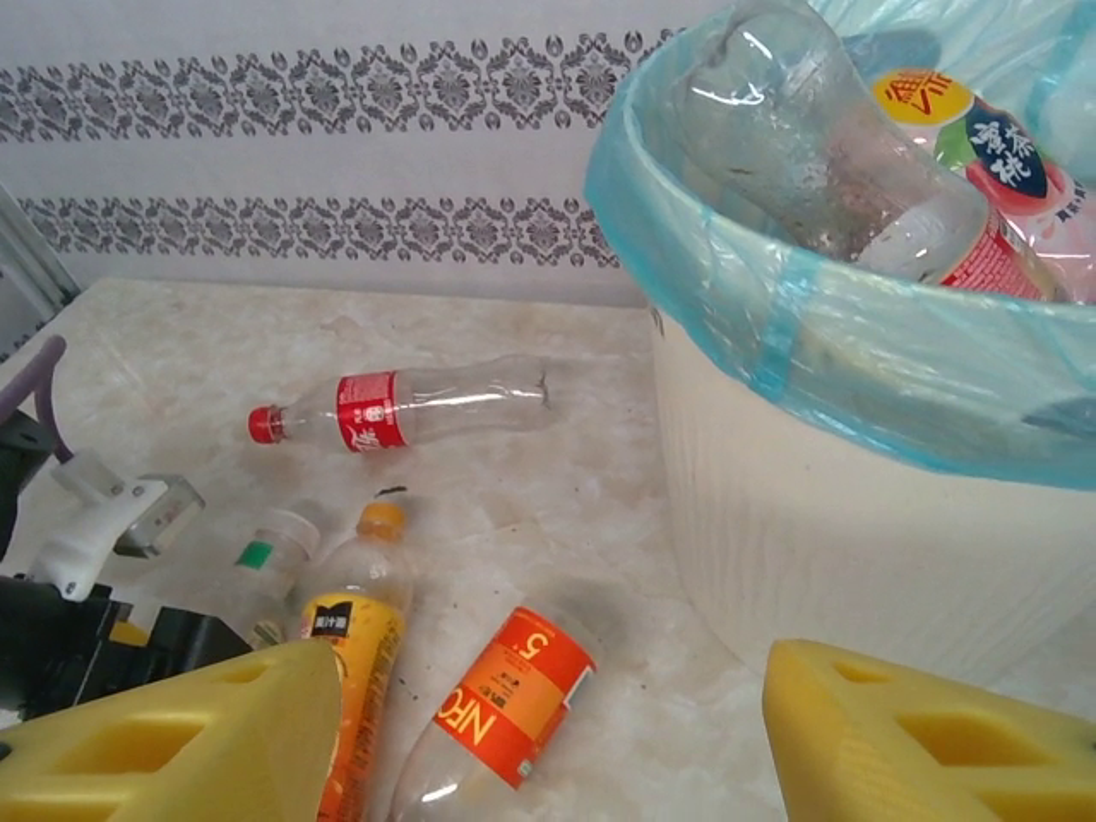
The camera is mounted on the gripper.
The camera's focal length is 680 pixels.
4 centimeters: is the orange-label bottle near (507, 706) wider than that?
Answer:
Yes
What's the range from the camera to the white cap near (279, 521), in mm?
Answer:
That's 470 millimeters.
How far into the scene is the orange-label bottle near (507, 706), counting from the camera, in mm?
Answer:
I'd say 342 millimeters.
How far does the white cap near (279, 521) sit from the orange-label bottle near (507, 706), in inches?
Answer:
Around 8.8 inches.
